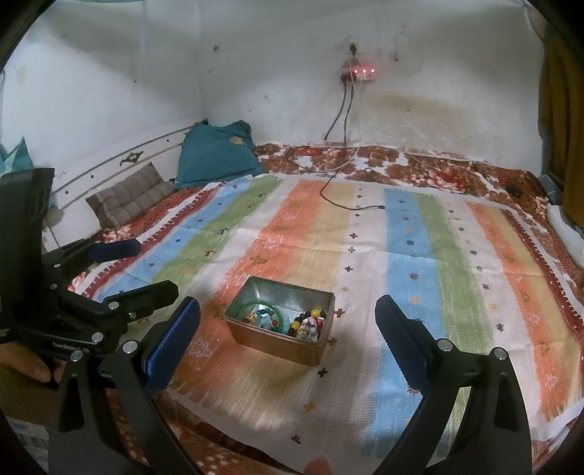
what is distance of the point at [390, 266] to the camera
(A) 19.8 cm (B) 9.1 cm (C) 43.1 cm (D) 4.2 cm
(C)
Could you estimate how far the point at [353, 68] is from the camera?
(A) 39.9 cm (B) 20.3 cm (C) 155.3 cm (D) 78.8 cm
(D)
Need the farther of the point at [314, 385] and the point at [216, 151] from the camera.
(A) the point at [216, 151] (B) the point at [314, 385]
(A)
From the point at [390, 266], how far is the point at [216, 151]?
(A) 55.6 cm (B) 91.2 cm (C) 33.9 cm (D) 149.7 cm
(B)
